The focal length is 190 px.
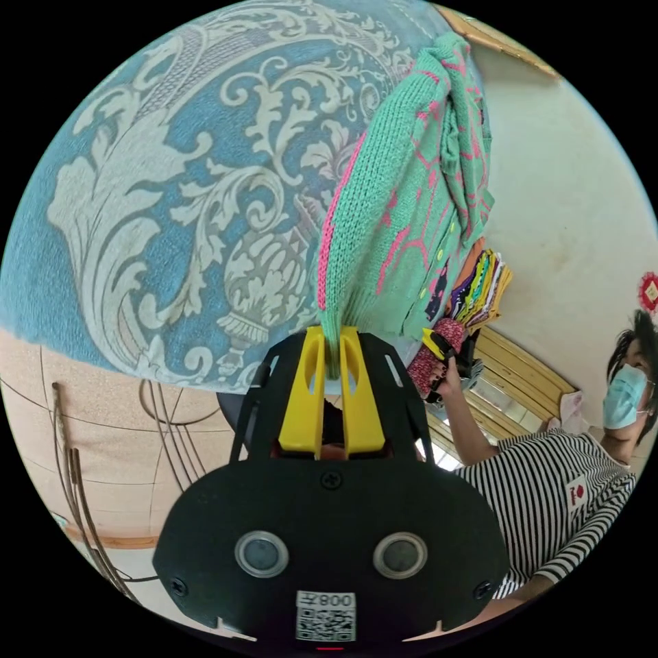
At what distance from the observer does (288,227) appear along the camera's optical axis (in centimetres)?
14.8

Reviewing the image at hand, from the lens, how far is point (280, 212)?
134 mm

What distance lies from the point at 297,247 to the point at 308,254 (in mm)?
17

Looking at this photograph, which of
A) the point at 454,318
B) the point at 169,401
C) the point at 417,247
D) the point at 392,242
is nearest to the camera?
the point at 392,242

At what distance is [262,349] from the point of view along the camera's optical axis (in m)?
0.191

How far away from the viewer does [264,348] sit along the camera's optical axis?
0.630 feet

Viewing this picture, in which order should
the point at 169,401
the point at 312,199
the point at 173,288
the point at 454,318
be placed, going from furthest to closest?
the point at 454,318
the point at 169,401
the point at 312,199
the point at 173,288

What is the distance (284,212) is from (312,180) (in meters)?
0.042

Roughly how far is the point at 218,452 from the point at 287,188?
6.593 feet

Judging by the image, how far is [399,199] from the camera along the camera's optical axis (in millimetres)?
215

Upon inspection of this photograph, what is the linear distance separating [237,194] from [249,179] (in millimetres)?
14

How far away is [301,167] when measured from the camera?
0.403 ft

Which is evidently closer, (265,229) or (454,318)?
(265,229)

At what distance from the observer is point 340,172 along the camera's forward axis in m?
0.152

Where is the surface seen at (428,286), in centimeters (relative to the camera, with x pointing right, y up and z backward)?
(28.1, 13.9, -50.4)

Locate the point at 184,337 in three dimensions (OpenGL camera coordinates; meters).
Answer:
(-0.109, -0.002, -0.119)

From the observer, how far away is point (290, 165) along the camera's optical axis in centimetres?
11.5

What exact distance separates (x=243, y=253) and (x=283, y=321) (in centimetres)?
8.3

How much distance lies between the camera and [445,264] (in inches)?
21.80

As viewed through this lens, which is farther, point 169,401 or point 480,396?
point 480,396

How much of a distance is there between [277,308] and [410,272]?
31.9 centimetres

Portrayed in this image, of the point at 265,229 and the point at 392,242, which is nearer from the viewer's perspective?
the point at 265,229

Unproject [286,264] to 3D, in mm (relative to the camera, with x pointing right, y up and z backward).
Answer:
(-40, 64, -166)
